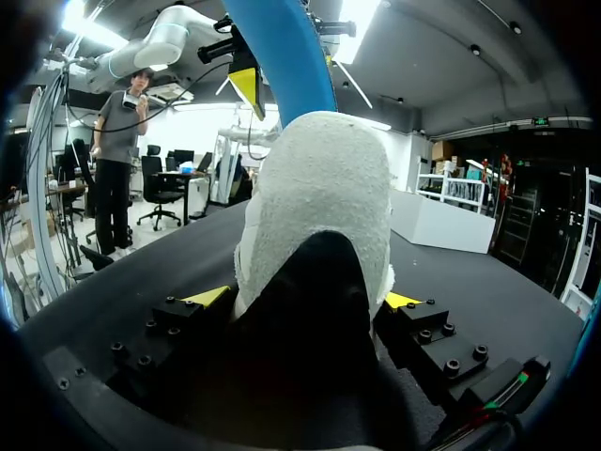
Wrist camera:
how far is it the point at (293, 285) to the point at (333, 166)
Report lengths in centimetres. 5 cm
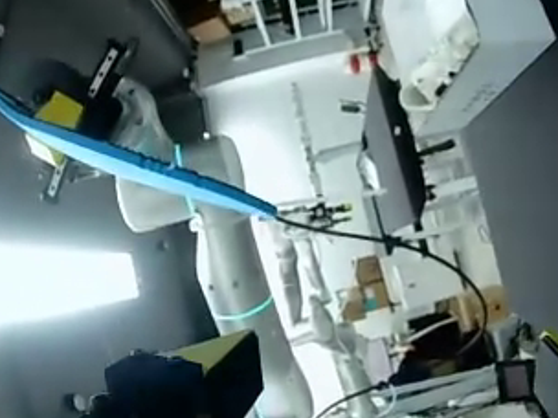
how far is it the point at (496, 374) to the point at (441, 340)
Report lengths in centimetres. 235 cm
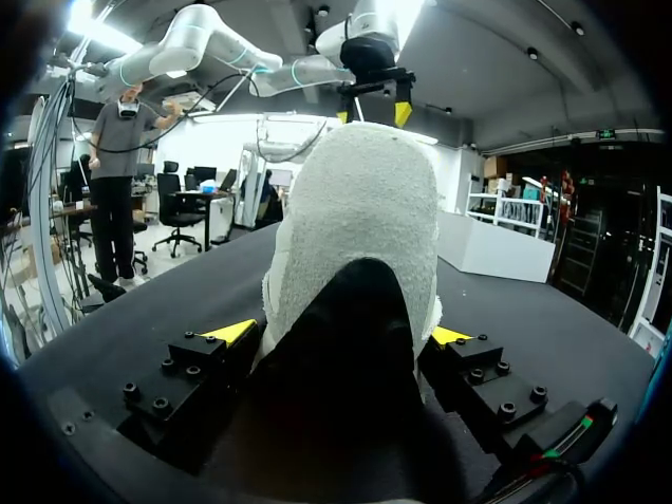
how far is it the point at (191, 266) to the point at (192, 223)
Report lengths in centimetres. 253 cm
